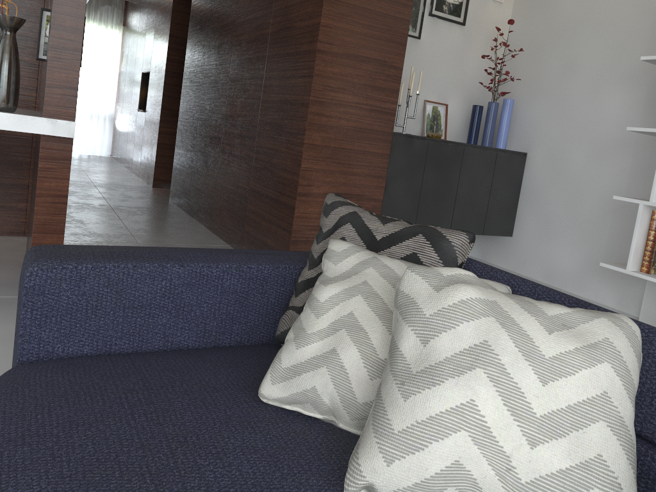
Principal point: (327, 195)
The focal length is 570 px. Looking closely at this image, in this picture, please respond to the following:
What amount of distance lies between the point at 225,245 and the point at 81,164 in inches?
174

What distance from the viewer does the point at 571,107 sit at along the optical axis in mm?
3577

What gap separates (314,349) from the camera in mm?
1065

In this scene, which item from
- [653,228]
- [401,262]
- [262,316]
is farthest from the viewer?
[653,228]

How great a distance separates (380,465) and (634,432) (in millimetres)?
369

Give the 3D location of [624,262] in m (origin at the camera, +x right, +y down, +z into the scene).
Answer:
(1.67, 0.38, 3.19)

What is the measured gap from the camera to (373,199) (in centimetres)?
326

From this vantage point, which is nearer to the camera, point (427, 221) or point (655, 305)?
point (655, 305)

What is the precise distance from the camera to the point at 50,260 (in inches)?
47.1

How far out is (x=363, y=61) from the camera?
3.08 meters

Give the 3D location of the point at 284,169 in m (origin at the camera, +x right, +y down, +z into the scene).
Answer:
(-0.25, -0.15, 3.19)

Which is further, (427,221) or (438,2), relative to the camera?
(438,2)

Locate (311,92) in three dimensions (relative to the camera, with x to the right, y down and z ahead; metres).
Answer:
(-0.09, -0.54, 2.96)

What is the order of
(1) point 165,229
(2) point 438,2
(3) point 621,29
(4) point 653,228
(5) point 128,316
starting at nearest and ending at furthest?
(5) point 128,316 → (4) point 653,228 → (3) point 621,29 → (2) point 438,2 → (1) point 165,229

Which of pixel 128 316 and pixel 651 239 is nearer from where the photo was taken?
pixel 128 316

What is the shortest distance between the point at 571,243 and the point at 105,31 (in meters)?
7.89

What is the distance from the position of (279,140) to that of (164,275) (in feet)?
6.71

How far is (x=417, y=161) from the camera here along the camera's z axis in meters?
3.40

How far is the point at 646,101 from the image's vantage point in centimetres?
315

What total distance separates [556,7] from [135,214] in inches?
136

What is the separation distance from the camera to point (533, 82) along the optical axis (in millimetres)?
3862

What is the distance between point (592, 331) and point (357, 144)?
233 cm

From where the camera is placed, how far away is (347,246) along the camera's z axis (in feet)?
4.11
